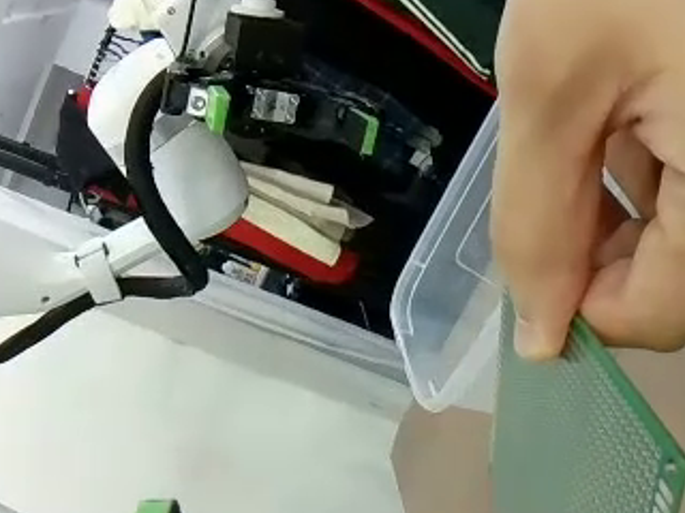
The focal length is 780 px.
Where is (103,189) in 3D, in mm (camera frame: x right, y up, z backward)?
(-593, 170, -1859)

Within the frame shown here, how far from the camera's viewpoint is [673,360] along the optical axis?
484 millimetres

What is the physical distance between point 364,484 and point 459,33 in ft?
3.702

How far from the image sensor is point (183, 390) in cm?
178.7

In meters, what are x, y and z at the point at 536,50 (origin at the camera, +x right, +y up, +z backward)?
(0.035, 0.038, -0.135)

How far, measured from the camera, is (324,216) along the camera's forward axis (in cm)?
185.5

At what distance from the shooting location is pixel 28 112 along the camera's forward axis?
18.034 feet

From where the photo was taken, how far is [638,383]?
0.509m

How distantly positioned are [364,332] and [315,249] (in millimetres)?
487

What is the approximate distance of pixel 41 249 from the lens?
2.238 feet

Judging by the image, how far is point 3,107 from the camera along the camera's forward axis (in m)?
4.846

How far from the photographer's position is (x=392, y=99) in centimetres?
170.8

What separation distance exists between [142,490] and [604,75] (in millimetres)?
1891

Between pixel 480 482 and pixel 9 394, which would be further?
pixel 9 394

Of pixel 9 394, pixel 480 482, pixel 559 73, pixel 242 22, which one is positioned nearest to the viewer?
pixel 559 73

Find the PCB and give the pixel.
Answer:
[591, 496]

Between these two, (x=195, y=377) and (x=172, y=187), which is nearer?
(x=172, y=187)

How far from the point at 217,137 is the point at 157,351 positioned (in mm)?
1172
